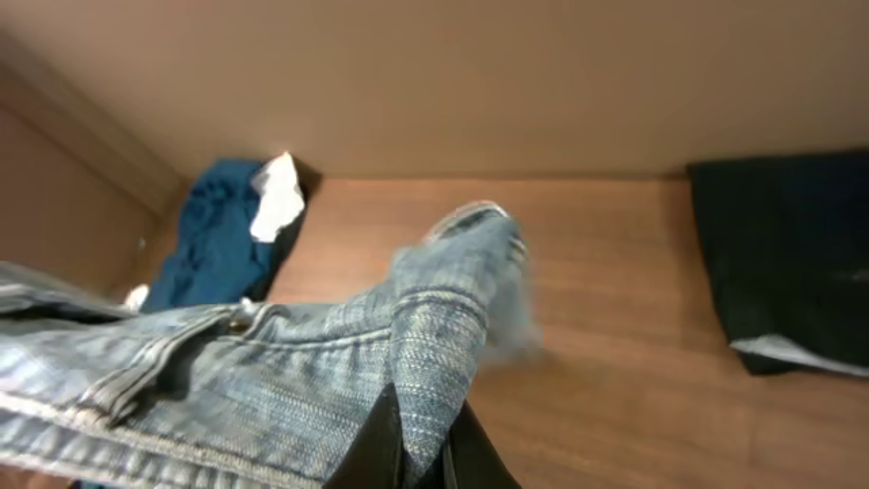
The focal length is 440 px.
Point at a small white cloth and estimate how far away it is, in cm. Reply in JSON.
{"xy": [279, 190], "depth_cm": 82.9}
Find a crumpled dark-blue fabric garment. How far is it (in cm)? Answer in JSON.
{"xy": [211, 238], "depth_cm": 83.5}
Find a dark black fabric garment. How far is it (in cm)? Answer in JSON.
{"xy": [786, 251], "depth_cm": 44.2}
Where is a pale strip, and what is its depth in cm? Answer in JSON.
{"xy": [801, 355], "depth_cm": 41.2}
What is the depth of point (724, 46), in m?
0.404
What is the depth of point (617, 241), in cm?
57.1
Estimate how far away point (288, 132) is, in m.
0.742
